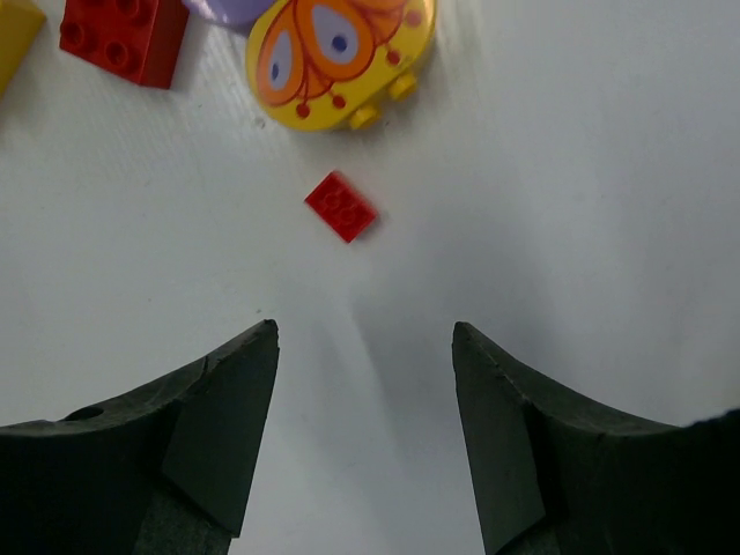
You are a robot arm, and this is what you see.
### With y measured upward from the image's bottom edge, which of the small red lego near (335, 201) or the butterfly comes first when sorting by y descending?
the butterfly

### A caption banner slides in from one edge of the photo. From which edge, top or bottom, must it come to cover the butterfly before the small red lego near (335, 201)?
top

